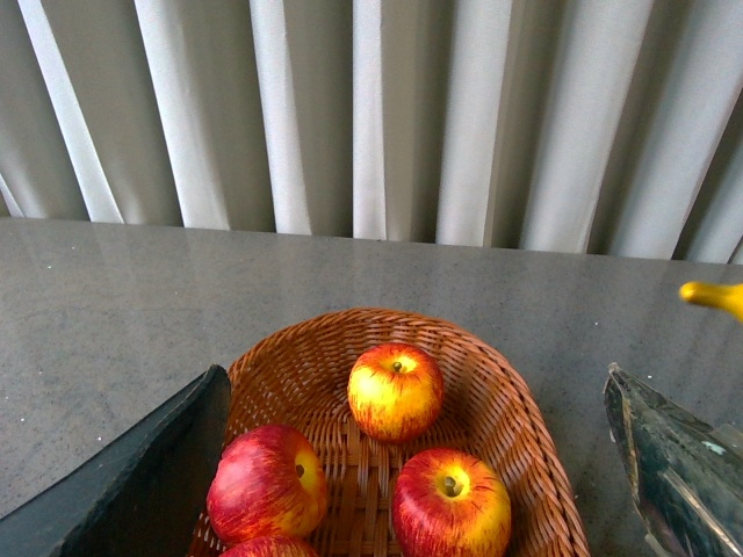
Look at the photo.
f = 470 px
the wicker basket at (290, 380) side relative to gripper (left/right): Left
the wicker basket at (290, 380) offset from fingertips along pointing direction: 0.228 meters
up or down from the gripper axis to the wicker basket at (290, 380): Down
